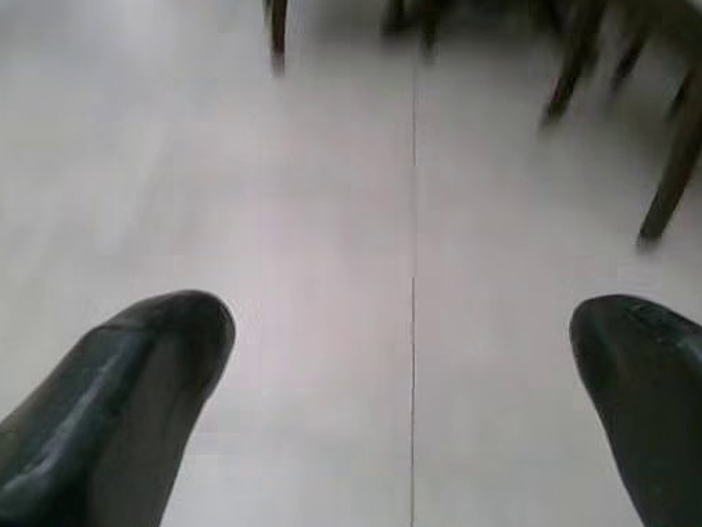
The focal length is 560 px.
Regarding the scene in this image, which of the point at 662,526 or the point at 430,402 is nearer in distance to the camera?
the point at 662,526

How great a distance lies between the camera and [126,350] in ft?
0.23

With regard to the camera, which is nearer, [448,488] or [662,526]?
[662,526]

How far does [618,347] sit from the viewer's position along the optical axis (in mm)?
88

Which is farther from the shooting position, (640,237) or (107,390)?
(640,237)

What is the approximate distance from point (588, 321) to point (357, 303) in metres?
0.85

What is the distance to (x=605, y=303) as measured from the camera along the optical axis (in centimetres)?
9.8

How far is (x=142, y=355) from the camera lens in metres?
0.07

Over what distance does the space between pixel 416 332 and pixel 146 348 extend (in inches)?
33.97

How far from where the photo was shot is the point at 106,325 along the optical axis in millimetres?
77

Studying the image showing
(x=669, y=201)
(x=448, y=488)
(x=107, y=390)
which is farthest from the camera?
(x=669, y=201)

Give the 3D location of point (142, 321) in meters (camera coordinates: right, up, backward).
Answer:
(-0.029, -0.008, -0.078)

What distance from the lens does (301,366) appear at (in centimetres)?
88.4

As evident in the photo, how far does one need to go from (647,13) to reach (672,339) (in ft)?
3.46

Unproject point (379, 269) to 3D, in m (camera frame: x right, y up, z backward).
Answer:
(0.050, -0.011, -0.995)

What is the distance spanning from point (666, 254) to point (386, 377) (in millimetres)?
559

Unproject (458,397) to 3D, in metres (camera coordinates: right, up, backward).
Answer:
(0.164, -0.204, -0.852)

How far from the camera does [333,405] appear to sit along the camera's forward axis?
847 mm

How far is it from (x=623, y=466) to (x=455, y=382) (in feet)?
2.63

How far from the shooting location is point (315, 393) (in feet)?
2.82

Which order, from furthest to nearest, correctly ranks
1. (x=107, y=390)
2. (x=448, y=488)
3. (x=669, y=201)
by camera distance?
(x=669, y=201) → (x=448, y=488) → (x=107, y=390)

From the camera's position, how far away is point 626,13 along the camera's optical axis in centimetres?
97.3

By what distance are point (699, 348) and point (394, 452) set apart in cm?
77.7
